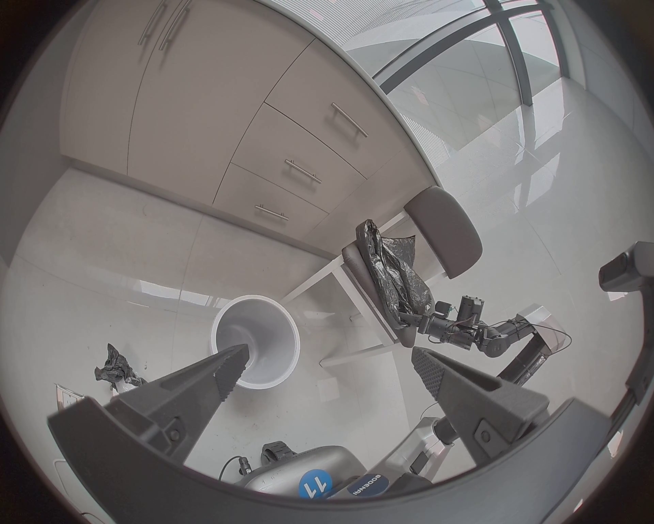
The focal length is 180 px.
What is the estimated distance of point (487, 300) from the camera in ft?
2.56

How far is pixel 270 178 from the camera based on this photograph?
578 mm

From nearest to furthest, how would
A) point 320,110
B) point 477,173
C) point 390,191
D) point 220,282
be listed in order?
point 320,110, point 220,282, point 390,191, point 477,173

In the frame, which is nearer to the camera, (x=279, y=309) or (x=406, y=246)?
(x=279, y=309)

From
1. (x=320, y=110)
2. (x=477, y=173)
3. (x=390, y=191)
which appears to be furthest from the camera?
(x=477, y=173)

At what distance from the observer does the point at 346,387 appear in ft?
2.48

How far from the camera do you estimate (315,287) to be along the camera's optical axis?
3.196ft

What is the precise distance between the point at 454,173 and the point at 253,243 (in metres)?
1.44

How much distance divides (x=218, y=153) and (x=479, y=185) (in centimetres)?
149.3

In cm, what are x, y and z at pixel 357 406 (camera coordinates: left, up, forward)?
(-15.6, -73.0, 73.2)

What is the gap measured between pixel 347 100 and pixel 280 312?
2.076ft

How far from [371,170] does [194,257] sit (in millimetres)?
755

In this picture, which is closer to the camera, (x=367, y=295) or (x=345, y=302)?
(x=367, y=295)

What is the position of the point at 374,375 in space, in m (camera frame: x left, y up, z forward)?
(-0.288, -0.674, 0.926)

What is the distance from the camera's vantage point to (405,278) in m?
0.49

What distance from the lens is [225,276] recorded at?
64.6cm

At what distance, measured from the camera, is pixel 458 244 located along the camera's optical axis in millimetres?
626

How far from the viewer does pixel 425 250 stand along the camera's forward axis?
116.6cm

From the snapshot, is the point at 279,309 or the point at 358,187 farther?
the point at 358,187

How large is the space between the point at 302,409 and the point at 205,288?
595mm

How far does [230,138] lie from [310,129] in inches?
9.56

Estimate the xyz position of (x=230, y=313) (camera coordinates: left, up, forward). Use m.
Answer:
(0.257, -0.136, 0.424)

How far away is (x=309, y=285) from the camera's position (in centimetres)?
61.0
